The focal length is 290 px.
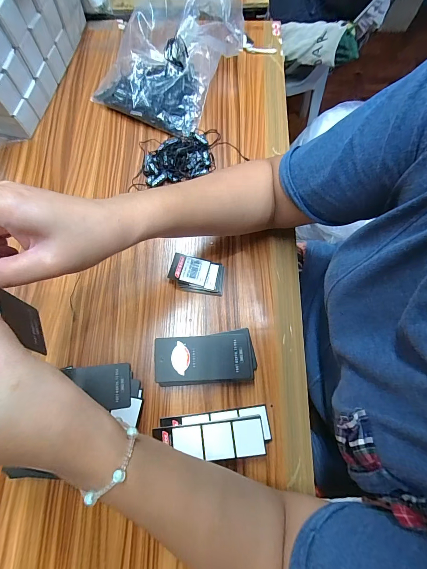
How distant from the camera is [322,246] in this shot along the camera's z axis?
1.615 ft

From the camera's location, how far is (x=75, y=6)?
465mm

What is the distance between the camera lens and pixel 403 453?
18.8cm

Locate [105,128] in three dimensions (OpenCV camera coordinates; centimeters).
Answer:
(-17.6, -25.3, 44.5)

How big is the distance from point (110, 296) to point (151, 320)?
0.213ft

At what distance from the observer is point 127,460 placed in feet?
0.578

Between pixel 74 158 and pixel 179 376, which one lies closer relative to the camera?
pixel 179 376

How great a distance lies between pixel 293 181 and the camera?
29.1cm

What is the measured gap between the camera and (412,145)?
0.645 ft

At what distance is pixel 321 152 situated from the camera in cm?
26.6

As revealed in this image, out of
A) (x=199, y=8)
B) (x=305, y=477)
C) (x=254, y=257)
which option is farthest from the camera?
(x=199, y=8)

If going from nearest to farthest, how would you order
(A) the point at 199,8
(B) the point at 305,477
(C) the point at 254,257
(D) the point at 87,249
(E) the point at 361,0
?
(D) the point at 87,249
(B) the point at 305,477
(C) the point at 254,257
(A) the point at 199,8
(E) the point at 361,0

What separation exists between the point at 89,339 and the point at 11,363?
0.204 m

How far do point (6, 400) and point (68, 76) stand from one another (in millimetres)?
555

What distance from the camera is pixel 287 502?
0.863 ft

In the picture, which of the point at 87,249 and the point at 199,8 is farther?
the point at 199,8

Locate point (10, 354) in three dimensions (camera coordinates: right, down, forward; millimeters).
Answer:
(-117, 40, 159)

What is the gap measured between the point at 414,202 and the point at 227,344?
223 millimetres

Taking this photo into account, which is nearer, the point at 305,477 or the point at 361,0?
the point at 305,477

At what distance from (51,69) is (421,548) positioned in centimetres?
68.6

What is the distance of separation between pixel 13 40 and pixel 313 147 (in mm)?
432

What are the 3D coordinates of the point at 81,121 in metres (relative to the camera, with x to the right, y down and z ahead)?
(-0.220, -0.271, 0.453)

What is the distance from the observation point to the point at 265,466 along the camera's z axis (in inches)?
12.75
